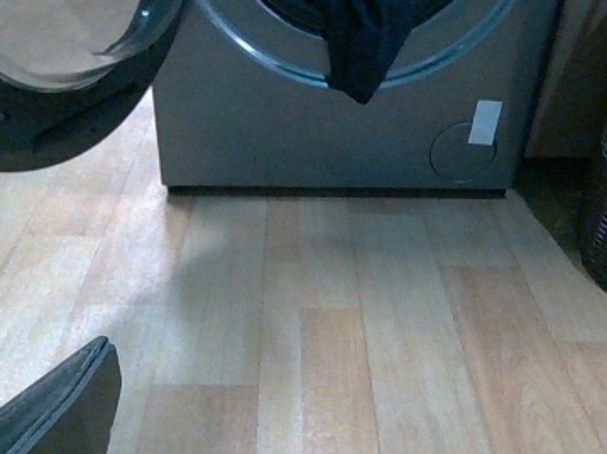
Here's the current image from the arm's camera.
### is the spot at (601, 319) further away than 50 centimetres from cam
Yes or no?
Yes

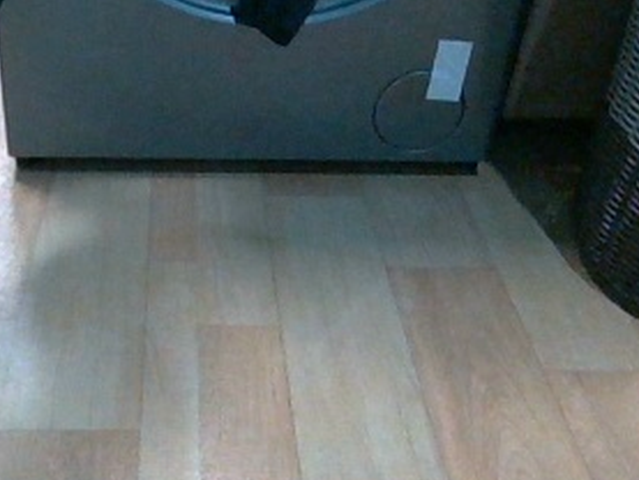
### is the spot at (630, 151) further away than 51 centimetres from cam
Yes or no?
Yes

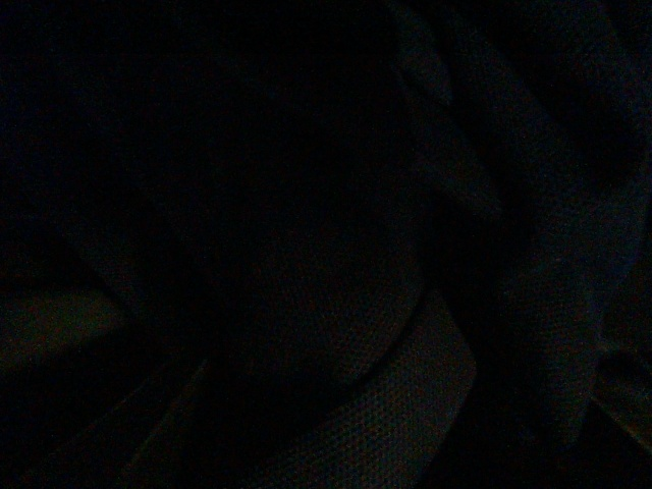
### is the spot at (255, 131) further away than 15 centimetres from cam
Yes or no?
No

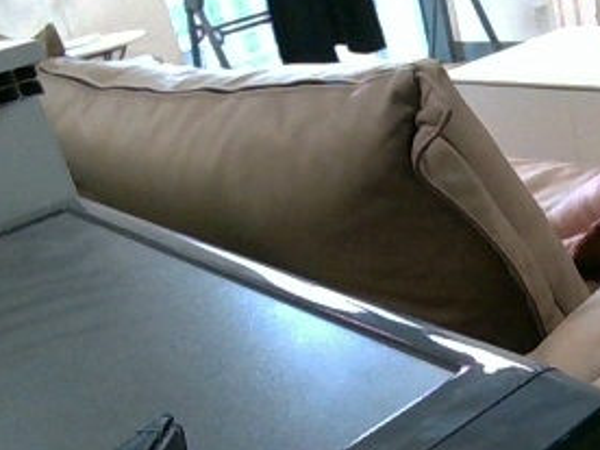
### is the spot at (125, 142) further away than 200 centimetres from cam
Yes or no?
No

